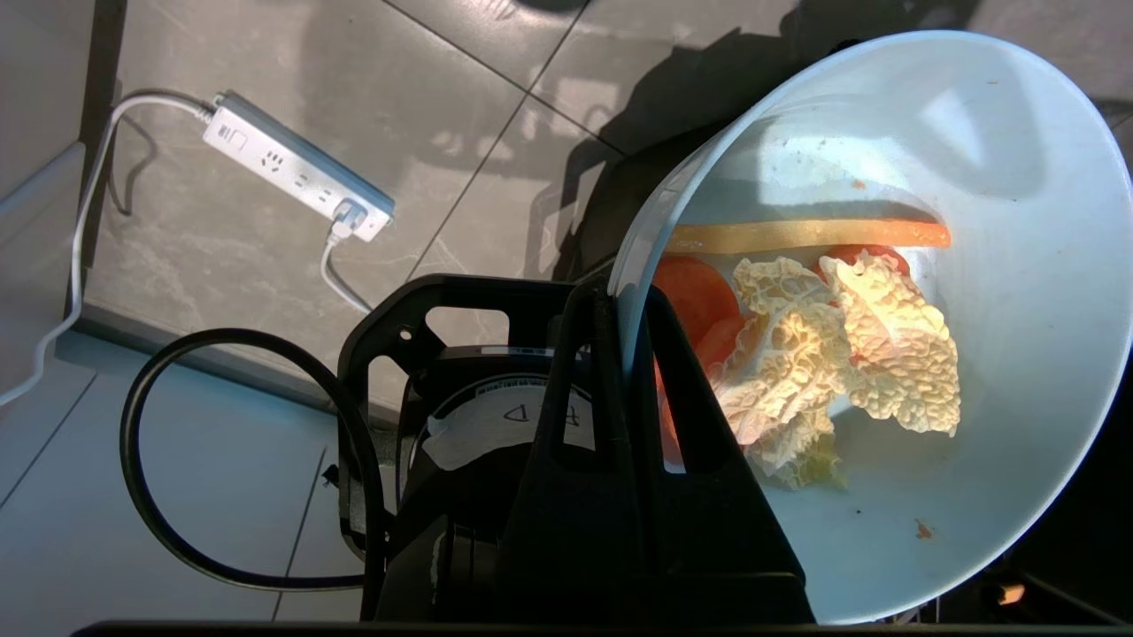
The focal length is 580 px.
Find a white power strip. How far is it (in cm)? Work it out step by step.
Location: (245, 134)
Edge pixels: (283, 189), (312, 144)
Size in the image = √((312 - 283)² + (189 - 144)²) = 54 px
Real size ≈ 6.1 cm
Depth = focal length × real size / size in the image = 580 × 6.1 / 54 = 65.5 cm
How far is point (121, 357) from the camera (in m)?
0.838
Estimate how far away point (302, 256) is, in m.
0.765
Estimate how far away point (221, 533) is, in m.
0.759
